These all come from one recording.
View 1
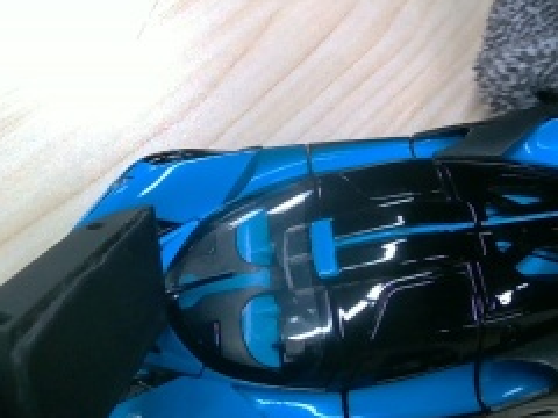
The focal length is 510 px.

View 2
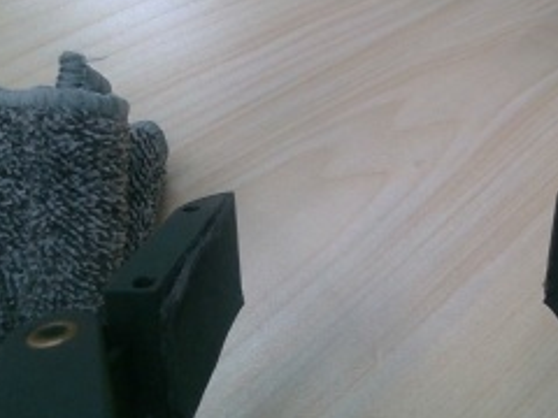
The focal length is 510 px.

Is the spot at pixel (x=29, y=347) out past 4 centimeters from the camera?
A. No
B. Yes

B. Yes

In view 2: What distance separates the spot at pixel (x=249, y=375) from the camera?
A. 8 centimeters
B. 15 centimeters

B. 15 centimeters

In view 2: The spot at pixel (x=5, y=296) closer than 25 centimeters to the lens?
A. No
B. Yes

B. Yes

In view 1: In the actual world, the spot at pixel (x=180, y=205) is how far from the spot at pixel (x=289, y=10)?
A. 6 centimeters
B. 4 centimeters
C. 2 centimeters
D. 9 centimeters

D. 9 centimeters

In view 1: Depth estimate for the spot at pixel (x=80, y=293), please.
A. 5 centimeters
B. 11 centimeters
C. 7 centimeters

C. 7 centimeters

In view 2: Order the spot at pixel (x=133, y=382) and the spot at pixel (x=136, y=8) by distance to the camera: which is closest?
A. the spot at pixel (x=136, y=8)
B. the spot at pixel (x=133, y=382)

B. the spot at pixel (x=133, y=382)

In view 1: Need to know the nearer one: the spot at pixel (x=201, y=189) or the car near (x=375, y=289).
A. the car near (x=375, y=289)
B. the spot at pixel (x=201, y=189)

A. the car near (x=375, y=289)

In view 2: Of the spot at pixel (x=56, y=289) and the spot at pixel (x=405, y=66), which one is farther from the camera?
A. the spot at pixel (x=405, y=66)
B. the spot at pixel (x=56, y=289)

A. the spot at pixel (x=405, y=66)

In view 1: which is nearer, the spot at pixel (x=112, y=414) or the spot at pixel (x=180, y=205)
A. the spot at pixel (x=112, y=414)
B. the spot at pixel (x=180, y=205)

A. the spot at pixel (x=112, y=414)

